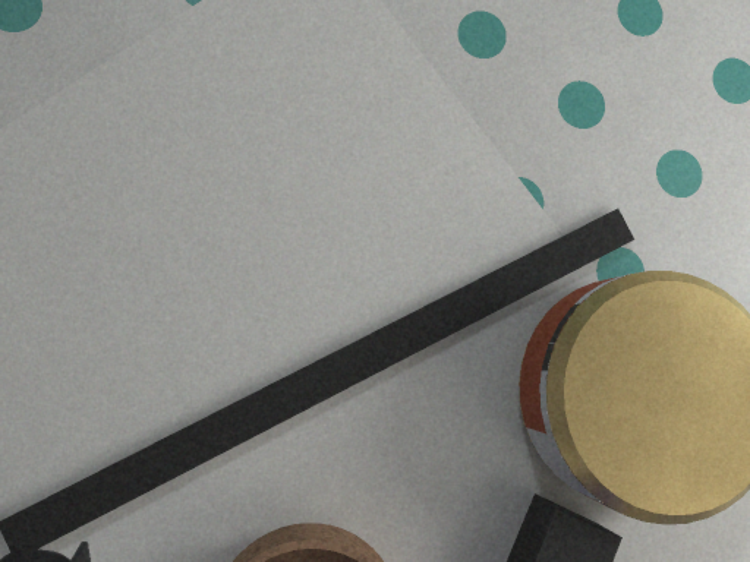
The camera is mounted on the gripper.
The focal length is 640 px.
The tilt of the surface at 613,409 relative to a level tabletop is 0°.
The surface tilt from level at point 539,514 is 90°.
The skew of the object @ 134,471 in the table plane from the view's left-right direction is 27°.
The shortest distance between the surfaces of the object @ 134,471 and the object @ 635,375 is 0.007 m.
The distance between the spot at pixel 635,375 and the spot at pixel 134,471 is 0.172 m.
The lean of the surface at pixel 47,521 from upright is 90°.
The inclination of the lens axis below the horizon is 81°.
